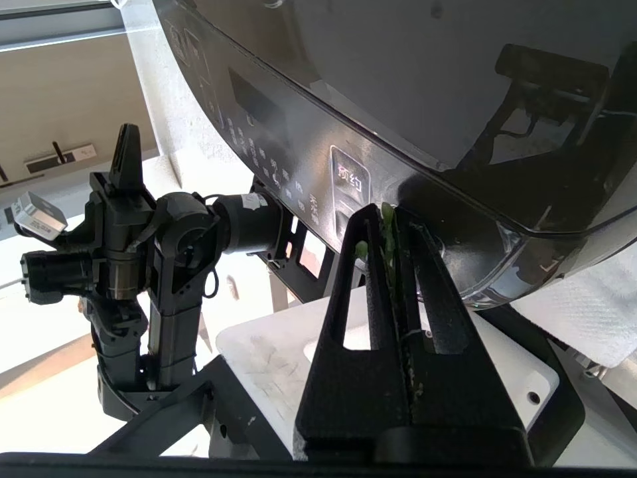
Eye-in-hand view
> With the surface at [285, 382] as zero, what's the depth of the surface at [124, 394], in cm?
31.1 cm
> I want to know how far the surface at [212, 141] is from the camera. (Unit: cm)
83.6 cm
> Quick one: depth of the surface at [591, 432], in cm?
30.8 cm
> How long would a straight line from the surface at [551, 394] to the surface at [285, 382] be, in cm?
21.9 cm
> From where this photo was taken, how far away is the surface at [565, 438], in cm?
32.2 cm
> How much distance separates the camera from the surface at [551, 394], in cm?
33.3 cm
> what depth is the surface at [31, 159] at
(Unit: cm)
236.0 cm
